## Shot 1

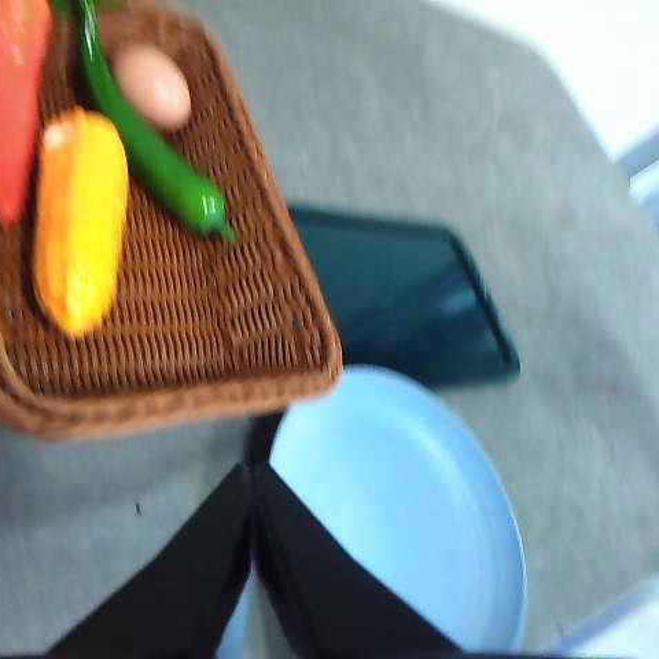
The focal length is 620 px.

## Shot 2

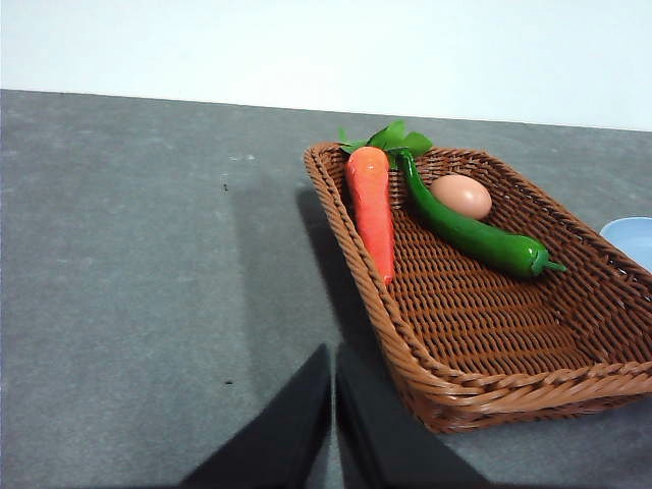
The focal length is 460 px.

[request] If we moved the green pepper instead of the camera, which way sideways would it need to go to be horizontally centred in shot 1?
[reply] right
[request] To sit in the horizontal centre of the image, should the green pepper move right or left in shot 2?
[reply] left
